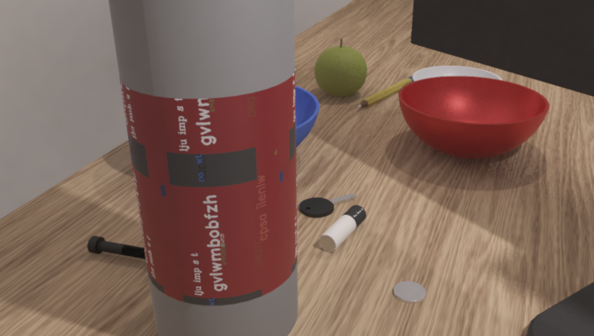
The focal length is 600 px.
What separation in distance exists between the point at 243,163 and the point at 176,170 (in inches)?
1.24

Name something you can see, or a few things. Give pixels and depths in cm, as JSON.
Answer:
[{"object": "bowl", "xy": [471, 108], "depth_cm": 63.6}, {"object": "coin", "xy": [409, 292], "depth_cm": 38.8}, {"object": "bolt", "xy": [114, 248], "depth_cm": 42.5}, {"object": "key", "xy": [322, 205], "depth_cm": 48.8}]

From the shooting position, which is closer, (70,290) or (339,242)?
(70,290)

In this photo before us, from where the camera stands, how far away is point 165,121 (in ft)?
0.905

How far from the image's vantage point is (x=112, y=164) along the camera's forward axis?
0.569 meters

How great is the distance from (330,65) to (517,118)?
216 millimetres

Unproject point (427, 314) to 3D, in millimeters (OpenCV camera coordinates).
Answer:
(80, 90, 371)

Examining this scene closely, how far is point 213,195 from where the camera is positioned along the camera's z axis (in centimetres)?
29.0

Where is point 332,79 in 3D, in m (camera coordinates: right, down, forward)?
(0.041, -0.103, 0.703)

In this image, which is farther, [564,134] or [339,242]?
[564,134]

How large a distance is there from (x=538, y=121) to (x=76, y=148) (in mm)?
1961

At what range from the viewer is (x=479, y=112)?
2.074 feet

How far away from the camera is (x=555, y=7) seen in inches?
14.10

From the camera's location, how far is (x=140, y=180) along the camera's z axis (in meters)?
0.305

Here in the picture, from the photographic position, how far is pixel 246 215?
0.984ft

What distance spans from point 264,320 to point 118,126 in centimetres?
219.4

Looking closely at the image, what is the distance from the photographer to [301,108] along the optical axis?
598 millimetres
